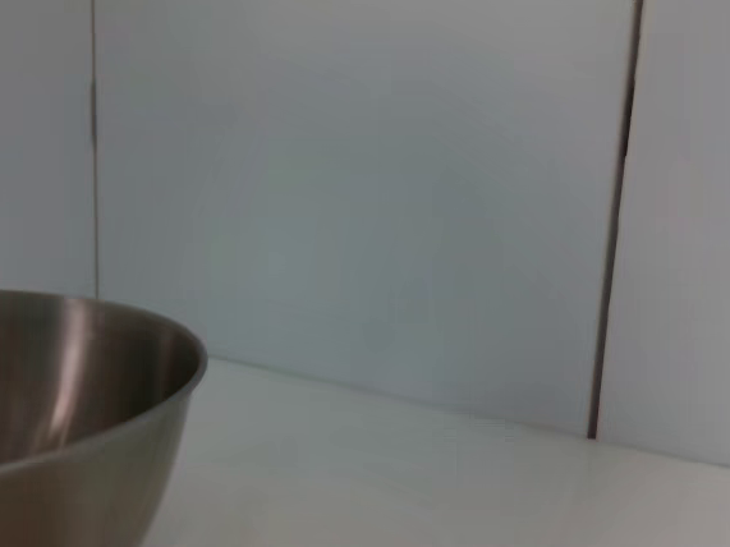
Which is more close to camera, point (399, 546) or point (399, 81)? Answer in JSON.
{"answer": "point (399, 546)"}
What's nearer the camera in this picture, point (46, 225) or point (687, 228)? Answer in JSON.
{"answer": "point (687, 228)"}
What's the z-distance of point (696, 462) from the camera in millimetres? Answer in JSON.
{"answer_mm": 448}
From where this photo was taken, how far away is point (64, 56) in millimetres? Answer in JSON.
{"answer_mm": 607}
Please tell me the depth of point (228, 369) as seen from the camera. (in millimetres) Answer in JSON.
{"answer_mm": 571}
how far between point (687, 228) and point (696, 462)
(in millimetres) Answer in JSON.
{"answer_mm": 135}
